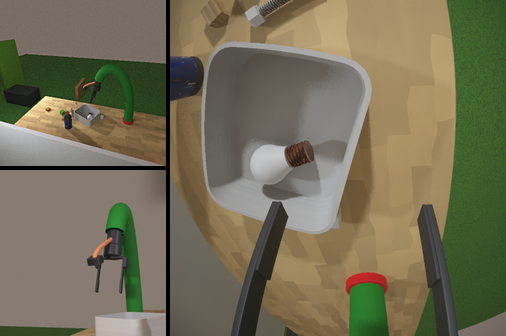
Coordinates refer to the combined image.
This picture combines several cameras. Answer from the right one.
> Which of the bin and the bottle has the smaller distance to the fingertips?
The bin.
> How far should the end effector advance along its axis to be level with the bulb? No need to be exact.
About 9 centimeters.
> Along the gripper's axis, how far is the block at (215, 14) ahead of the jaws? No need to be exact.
About 15 centimeters.
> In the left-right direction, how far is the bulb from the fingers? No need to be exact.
9 centimeters left.
